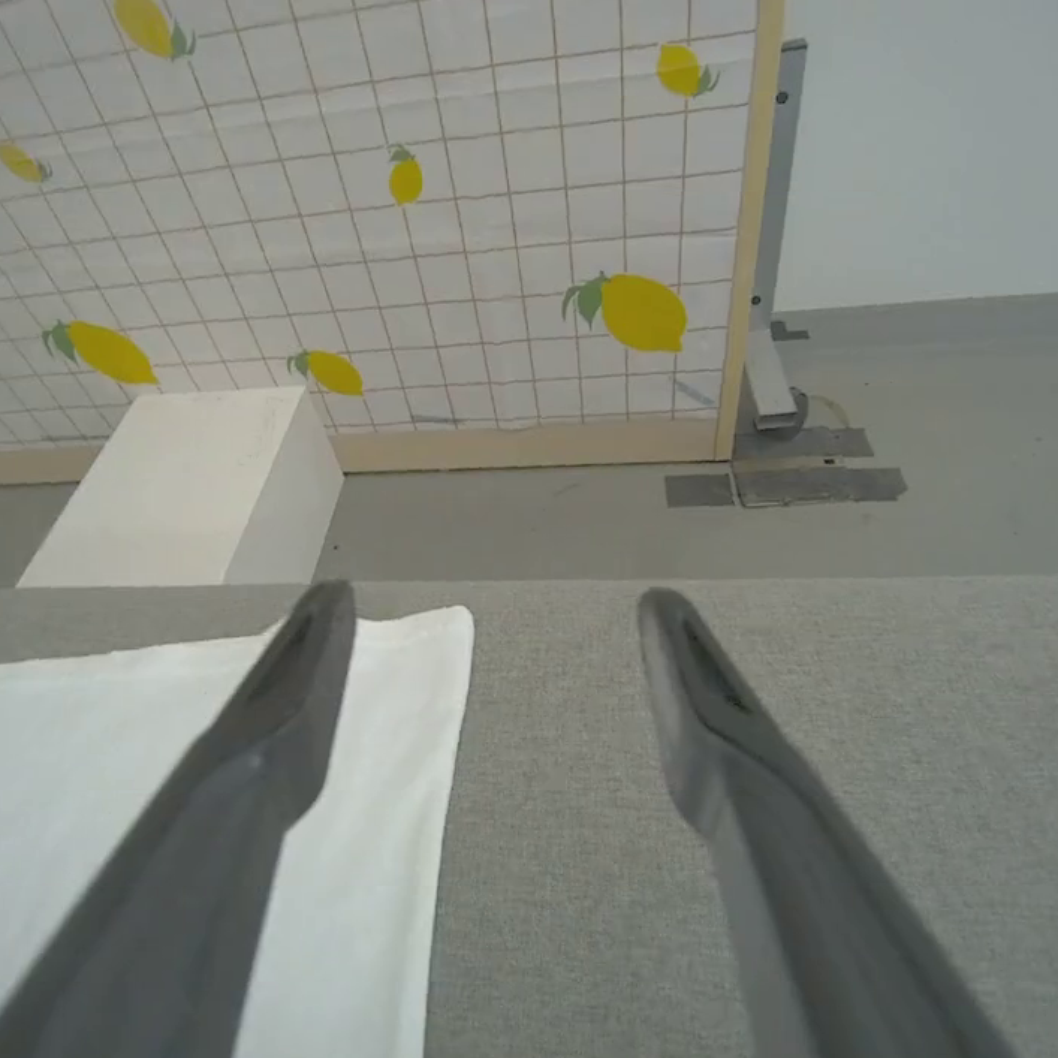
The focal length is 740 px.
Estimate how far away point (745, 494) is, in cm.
79.6
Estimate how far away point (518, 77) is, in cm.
57.2
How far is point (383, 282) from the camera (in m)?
0.724
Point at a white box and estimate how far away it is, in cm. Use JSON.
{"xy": [201, 506], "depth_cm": 72.5}
